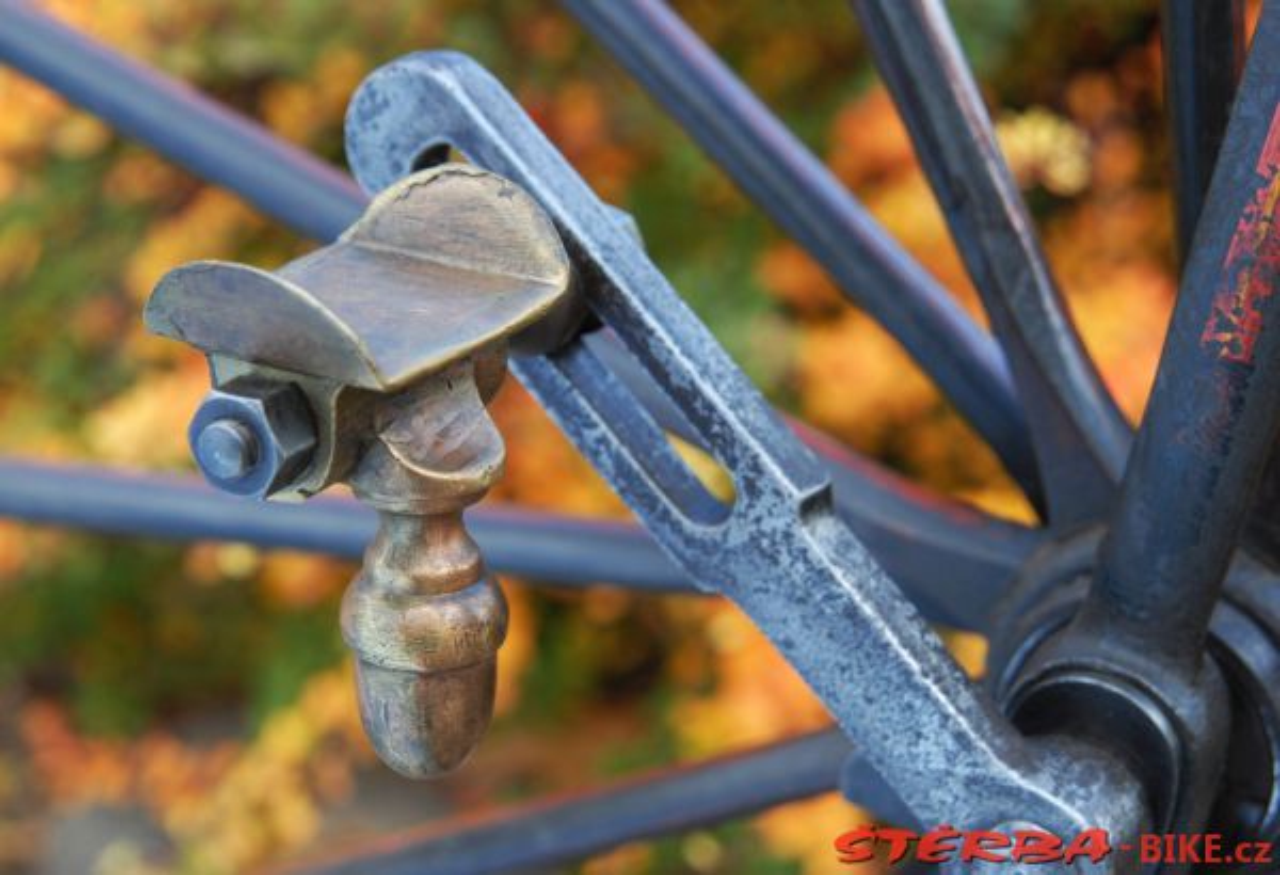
> Looking at the metal bracket at column 762, row 470, how wide is it?
Options: 3.6 cm | 5.1 cm
3.6 cm
> Find the true width of the brass fitting.
Options: 7.9 cm | 4.1 cm
7.9 cm
> I'm about to grab the hexagonal nut. How wide is it?
Options: 4.4 cm | 1.2 cm | 8.3 cm | 2.3 cm
2.3 cm
